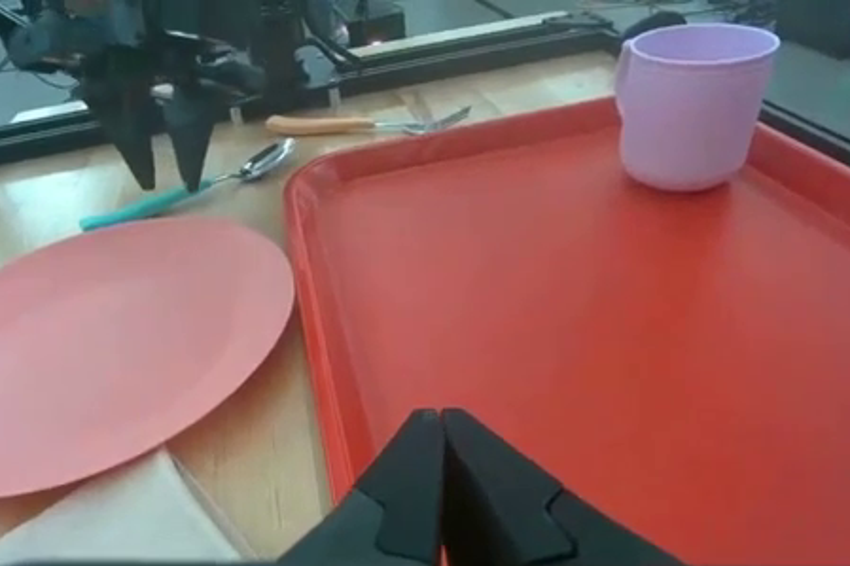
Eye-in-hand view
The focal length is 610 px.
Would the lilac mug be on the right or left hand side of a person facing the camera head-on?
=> Left.
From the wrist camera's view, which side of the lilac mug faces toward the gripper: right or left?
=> Left.
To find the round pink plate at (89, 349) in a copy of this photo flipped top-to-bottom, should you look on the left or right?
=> Left.
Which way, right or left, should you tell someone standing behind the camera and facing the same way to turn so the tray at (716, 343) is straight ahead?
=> Right.
